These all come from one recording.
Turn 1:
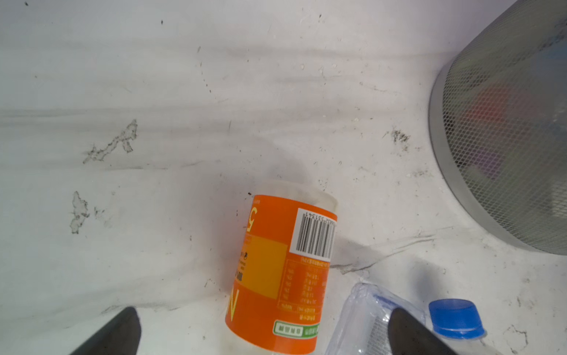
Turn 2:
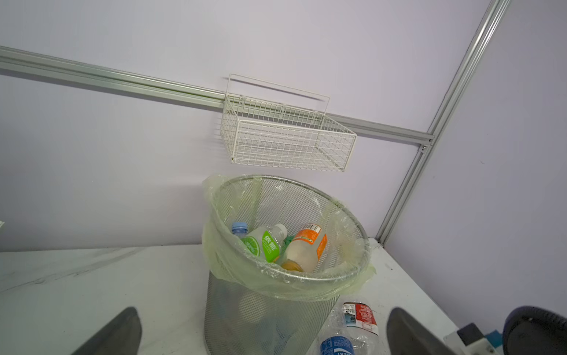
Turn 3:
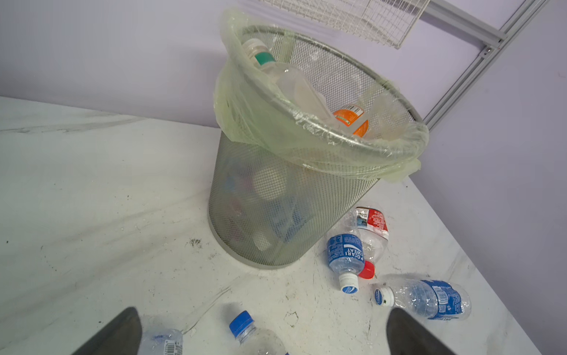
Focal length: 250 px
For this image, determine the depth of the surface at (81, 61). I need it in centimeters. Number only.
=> 46.8
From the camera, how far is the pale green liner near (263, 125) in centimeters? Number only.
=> 24.3
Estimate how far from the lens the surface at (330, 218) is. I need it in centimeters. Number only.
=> 33.6
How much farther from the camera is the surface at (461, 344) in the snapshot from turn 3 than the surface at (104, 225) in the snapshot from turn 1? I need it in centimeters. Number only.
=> 32.0
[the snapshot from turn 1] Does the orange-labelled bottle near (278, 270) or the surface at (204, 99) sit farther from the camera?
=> surface at (204, 99)
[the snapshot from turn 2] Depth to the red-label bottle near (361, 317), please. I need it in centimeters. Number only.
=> 58.9
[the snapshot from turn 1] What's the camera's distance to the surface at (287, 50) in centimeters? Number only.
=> 24.1
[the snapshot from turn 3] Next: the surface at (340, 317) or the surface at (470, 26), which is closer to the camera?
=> surface at (340, 317)
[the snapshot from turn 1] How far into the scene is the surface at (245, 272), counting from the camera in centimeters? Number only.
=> 14.2
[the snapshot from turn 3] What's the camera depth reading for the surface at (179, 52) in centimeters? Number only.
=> 50.9
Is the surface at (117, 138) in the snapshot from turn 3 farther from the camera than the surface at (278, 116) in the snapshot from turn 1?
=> yep
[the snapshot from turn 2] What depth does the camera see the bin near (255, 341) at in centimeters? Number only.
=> 38.3
